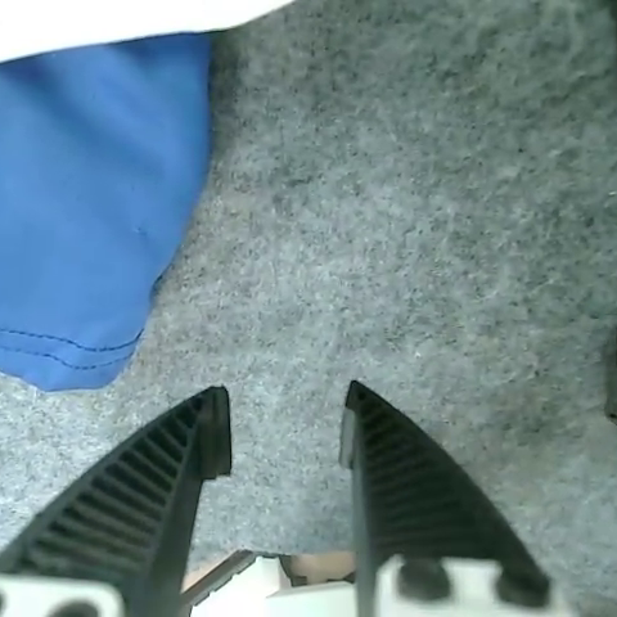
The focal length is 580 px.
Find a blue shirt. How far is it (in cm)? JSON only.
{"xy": [23, 193], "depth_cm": 12.4}
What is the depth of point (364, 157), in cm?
16.4
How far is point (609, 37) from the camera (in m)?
0.150
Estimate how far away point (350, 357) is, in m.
0.198
